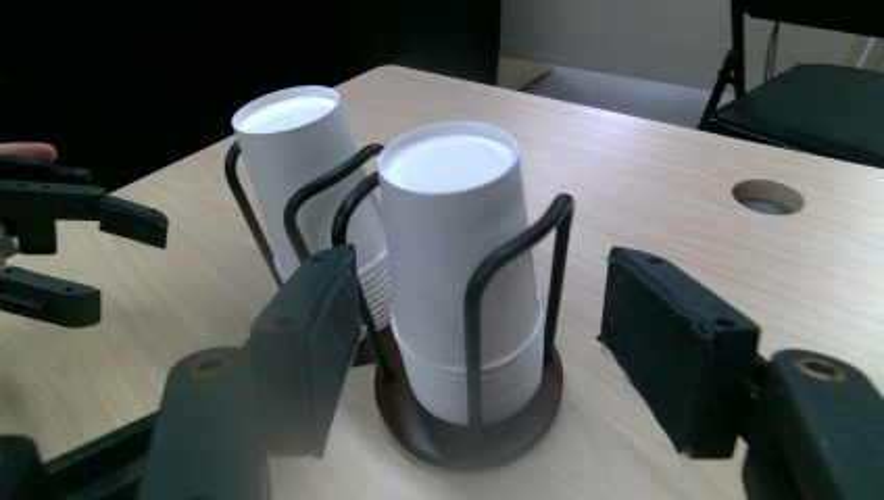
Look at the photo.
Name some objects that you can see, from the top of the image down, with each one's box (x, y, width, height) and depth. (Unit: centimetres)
black folding chair: [698, 0, 186, 167], 90.2 cm
white paper cup stack: [231, 85, 159, 242], 20.8 cm
white paper cup stack: [377, 121, 167, 304], 15.4 cm

